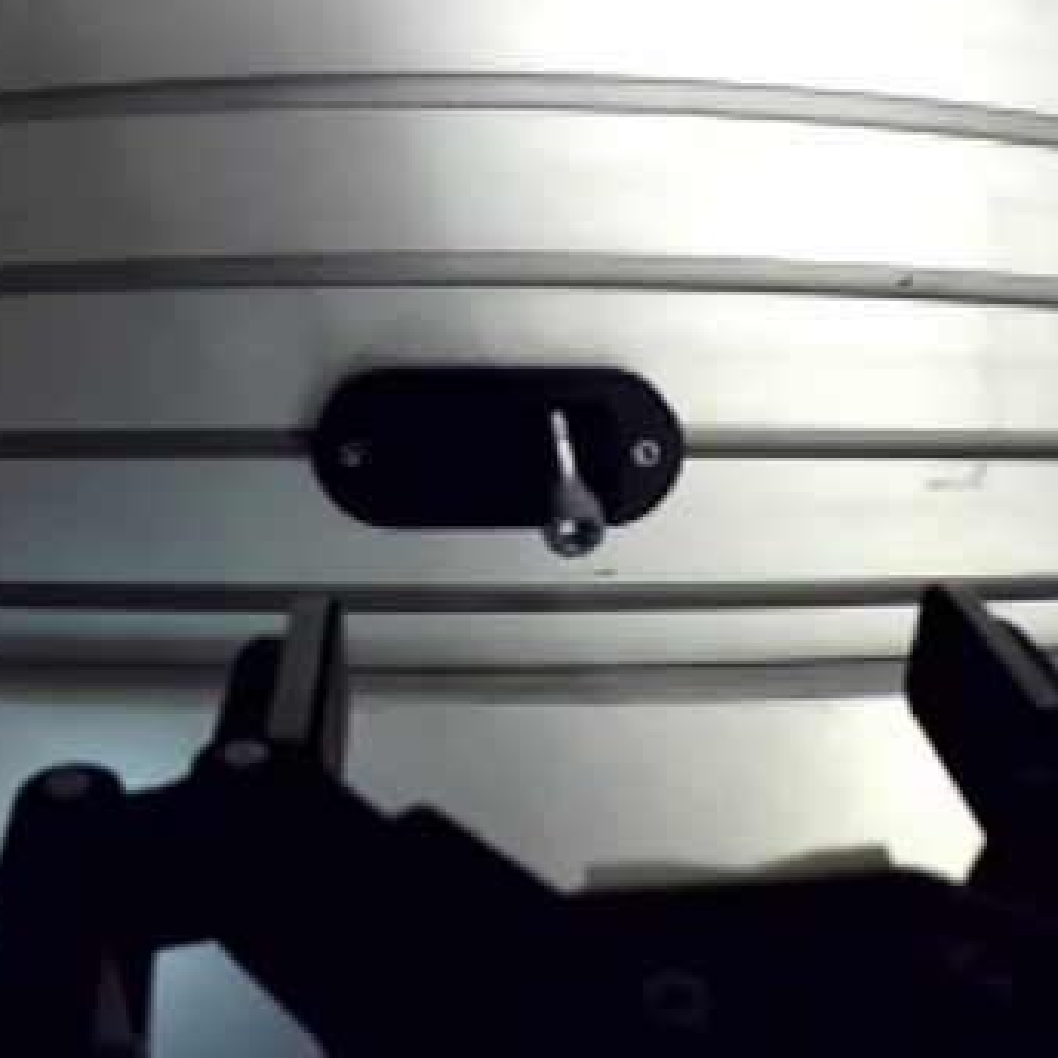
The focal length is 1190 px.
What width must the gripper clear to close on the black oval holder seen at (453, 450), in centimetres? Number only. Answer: 4.4
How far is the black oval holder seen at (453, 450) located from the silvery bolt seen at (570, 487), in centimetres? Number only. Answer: 4.0
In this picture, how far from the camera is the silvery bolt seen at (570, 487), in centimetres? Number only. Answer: 29.7
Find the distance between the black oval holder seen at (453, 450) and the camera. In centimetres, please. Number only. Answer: 32.3
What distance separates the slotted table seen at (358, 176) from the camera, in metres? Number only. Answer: 0.312
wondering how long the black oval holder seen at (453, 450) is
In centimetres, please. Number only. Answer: 10.4
